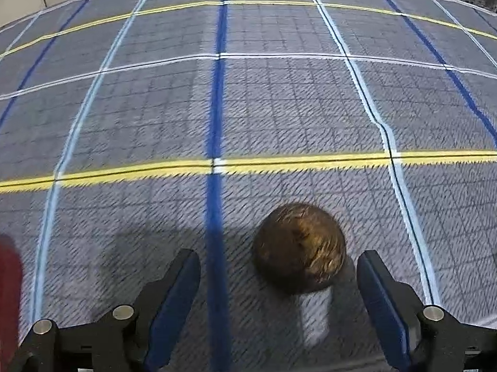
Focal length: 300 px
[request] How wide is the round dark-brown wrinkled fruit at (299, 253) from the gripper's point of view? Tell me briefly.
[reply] I'd say 1.5 inches.
